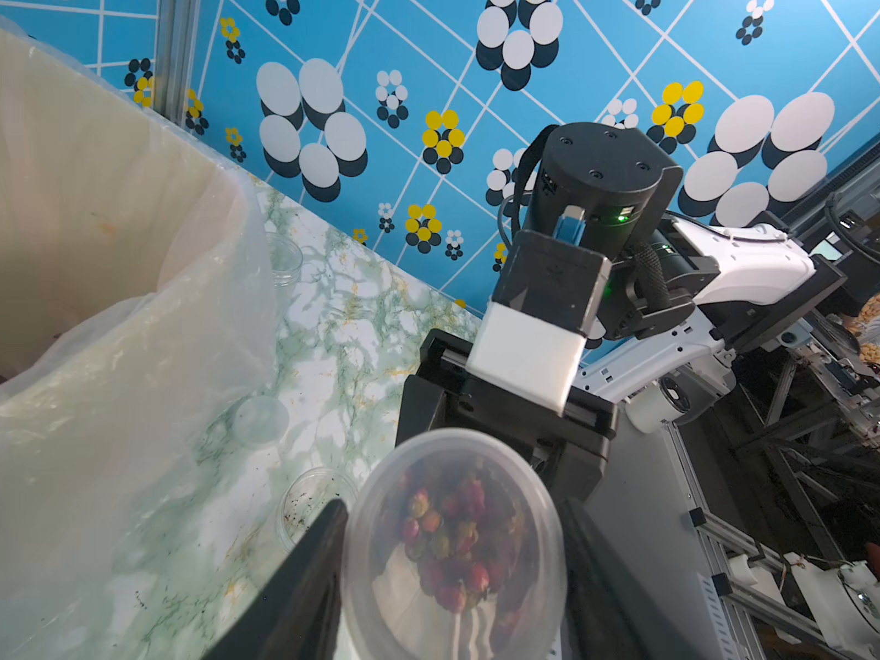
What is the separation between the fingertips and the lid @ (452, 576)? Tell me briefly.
1.4 centimeters, roughly.
